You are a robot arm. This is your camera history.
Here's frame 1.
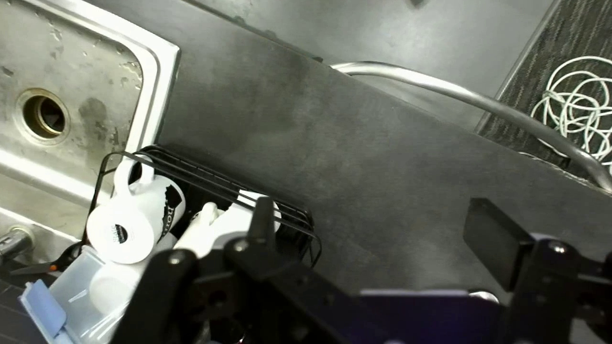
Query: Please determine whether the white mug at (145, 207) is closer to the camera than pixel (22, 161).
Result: Yes.
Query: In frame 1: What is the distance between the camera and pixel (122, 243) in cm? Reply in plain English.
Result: Approximately 43.9 centimeters.
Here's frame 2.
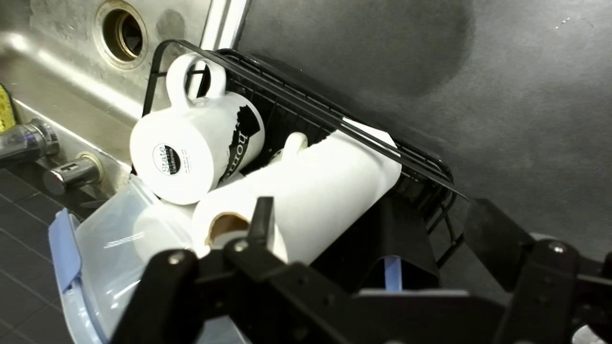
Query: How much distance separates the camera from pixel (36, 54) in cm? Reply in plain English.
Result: Its depth is about 68.0 centimeters.
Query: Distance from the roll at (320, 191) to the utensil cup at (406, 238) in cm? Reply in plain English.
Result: Straight line: 10.9 centimeters.
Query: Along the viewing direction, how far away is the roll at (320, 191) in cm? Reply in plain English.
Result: Looks like 21.7 centimeters.
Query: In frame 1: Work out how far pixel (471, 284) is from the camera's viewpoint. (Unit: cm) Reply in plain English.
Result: Roughly 60.6 centimeters from the viewpoint.
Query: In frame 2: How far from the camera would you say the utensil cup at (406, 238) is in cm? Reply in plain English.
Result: Close to 28.6 centimeters.
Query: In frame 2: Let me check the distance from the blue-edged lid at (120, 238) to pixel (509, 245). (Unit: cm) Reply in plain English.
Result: Roughly 29.1 centimeters.
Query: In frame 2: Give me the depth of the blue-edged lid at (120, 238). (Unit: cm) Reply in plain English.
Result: Roughly 30.0 centimeters.
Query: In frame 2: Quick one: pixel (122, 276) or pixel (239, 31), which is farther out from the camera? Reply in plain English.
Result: It would be pixel (239, 31).
